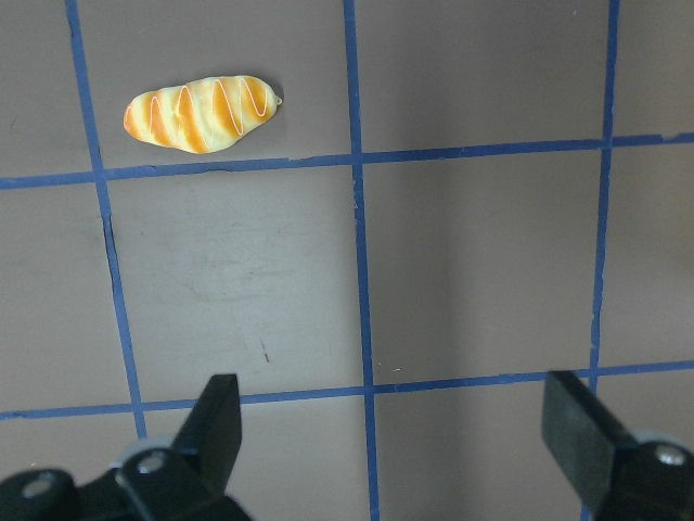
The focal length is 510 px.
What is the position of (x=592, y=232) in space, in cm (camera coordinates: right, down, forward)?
(23.5, -2.6, 50.3)

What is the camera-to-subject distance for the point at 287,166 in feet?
1.562

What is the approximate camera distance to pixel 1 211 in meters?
0.474

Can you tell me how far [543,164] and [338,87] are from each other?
0.681 feet

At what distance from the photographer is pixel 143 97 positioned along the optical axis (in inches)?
17.18

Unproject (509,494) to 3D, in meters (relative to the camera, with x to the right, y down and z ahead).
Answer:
(0.172, 0.265, 0.570)

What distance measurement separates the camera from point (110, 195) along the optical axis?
47.5 centimetres

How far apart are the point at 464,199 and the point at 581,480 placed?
0.389 metres

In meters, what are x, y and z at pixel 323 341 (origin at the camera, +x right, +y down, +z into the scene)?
(-0.033, 0.084, 0.518)

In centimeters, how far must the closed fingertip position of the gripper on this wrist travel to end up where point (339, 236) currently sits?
34.1

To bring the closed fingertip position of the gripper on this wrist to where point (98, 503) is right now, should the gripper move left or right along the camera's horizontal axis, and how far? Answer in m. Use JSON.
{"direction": "left", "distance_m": 0.060}

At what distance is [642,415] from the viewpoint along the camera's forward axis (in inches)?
21.83

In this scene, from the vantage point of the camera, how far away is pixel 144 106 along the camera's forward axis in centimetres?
43.5

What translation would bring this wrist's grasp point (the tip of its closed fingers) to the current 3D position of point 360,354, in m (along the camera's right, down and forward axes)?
(-0.007, 0.060, 0.364)

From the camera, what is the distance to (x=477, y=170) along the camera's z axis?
48.5cm

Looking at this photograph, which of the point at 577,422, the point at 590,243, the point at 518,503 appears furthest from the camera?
the point at 518,503

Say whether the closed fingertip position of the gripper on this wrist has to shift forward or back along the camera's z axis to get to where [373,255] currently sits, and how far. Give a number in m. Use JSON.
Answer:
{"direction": "forward", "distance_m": 0.341}

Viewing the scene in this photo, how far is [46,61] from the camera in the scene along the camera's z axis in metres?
0.446

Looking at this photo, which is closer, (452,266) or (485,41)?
(485,41)

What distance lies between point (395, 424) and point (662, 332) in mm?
297

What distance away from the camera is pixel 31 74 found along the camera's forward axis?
1.469 feet

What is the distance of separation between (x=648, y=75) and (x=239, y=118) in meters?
0.378

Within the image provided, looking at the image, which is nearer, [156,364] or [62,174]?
[62,174]

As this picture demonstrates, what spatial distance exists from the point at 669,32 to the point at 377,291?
14.23 inches

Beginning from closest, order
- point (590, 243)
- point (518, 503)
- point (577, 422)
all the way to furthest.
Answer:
point (577, 422) → point (590, 243) → point (518, 503)

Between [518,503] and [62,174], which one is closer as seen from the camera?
[62,174]

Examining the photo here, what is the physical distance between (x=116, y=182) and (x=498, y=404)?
444 mm
